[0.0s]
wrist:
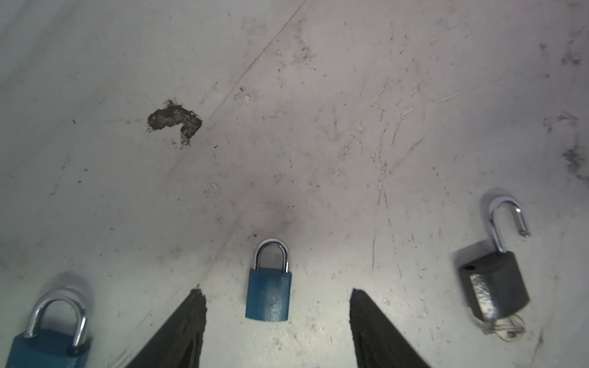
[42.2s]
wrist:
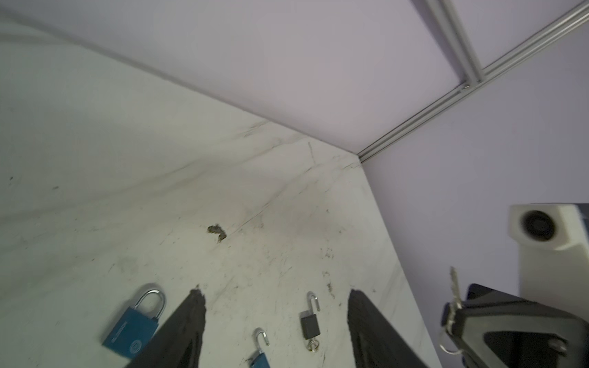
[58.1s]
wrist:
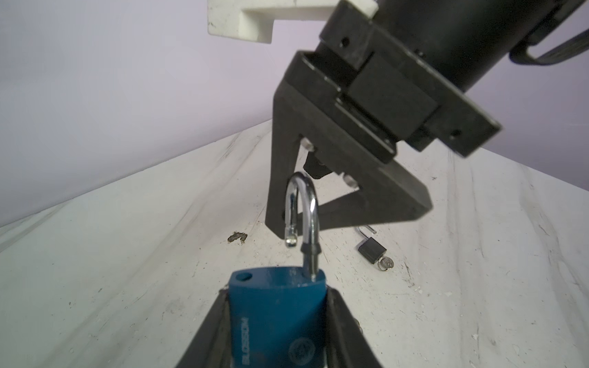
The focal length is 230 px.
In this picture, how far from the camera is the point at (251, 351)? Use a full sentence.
Along the camera's viewing axis, the point at (251, 351) is 86 mm out.
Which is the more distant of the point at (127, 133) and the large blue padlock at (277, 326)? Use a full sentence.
In terms of distance to the camera, between the point at (127, 133) and the large blue padlock at (277, 326) the larger belongs to the point at (127, 133).
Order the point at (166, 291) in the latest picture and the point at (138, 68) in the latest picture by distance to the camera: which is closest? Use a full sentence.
In the comparison between the point at (166, 291) in the latest picture and the point at (138, 68) in the latest picture, the closer to the camera is the point at (166, 291) in the latest picture.
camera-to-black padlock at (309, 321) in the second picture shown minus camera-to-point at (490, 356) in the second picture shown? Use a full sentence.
The depth of the black padlock at (309, 321) in the second picture shown minus the depth of the point at (490, 356) in the second picture shown comes out to 241 mm.
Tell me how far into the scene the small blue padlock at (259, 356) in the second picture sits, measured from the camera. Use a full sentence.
The camera is separated from the small blue padlock at (259, 356) in the second picture by 318 mm.
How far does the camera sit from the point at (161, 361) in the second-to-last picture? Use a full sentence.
The point at (161, 361) in the second-to-last picture sits 62 mm from the camera.
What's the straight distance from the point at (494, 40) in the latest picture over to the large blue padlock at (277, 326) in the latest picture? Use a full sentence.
A straight line from the point at (494, 40) in the latest picture to the large blue padlock at (277, 326) in the latest picture would be 121 mm long.
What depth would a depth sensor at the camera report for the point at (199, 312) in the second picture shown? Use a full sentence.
The camera is separated from the point at (199, 312) in the second picture shown by 87 mm.
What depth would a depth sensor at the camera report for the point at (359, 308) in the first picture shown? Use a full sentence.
Looking through the camera, the point at (359, 308) in the first picture shown is about 88 mm away.
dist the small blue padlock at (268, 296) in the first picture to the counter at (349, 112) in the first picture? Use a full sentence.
In the real scene, the small blue padlock at (268, 296) in the first picture and the counter at (349, 112) in the first picture are separated by 113 mm, point to point.
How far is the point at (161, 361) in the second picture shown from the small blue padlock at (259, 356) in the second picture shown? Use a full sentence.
The point at (161, 361) in the second picture shown and the small blue padlock at (259, 356) in the second picture shown sit about 308 mm from each other.
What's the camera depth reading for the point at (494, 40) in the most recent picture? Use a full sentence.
From the look of it, the point at (494, 40) in the most recent picture is 82 mm from the camera.
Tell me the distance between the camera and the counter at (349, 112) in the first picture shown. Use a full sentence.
The distance from the camera to the counter at (349, 112) in the first picture shown is 145 mm.
